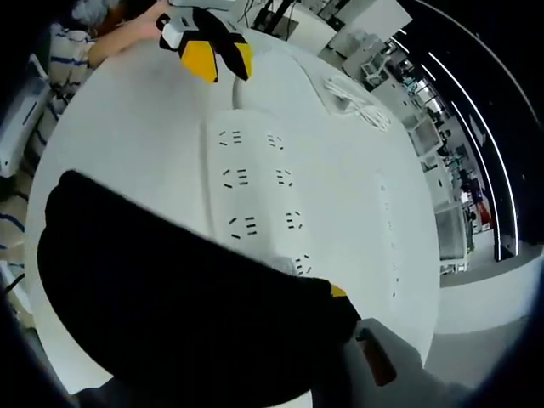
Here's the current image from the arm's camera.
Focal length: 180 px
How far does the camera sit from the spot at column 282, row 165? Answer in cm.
~20.3 cm

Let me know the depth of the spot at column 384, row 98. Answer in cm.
~193.6 cm

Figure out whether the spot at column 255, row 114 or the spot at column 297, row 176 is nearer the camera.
the spot at column 255, row 114

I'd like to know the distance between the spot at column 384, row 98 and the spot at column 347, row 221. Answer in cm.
~279.0 cm

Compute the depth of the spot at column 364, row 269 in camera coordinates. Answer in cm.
~26.0 cm

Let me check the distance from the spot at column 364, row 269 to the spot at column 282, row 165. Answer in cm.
~21.9 cm

